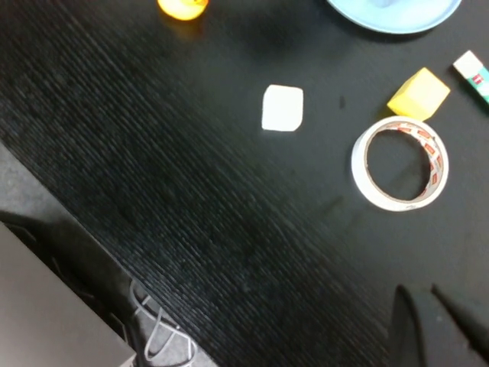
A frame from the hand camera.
The camera is separated from the tape roll @ [399, 162] by 47 cm.
In reality, the tape roll @ [399, 162] is 10 cm wide.
